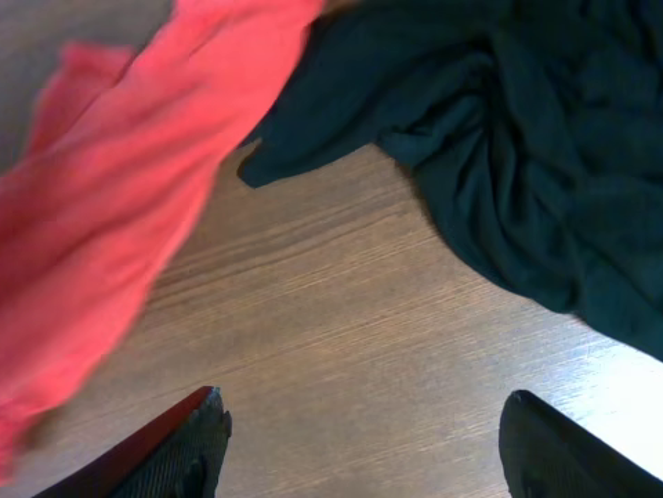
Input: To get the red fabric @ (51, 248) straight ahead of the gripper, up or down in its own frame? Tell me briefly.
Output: You'd move down.
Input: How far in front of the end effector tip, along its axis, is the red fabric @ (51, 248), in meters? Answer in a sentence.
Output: Only counting the approach direction, the red fabric @ (51, 248) is forward of the fingertip plane by 0.23 meters.
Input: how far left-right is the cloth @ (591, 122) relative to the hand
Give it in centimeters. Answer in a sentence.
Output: The lateral move that lines the hand up with the cloth @ (591, 122) is 17 centimeters right.
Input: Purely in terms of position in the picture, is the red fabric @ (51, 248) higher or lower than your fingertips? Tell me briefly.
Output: The red fabric @ (51, 248) is higher in the picture.
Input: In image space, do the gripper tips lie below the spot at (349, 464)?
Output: No.
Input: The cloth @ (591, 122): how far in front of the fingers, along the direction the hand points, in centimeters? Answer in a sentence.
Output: For the fingertips to be even with the cloth @ (591, 122), the arm must advance 27 centimeters.
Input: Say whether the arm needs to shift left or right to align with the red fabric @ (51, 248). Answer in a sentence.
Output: Relative to the end effector, the red fabric @ (51, 248) falls on the left.
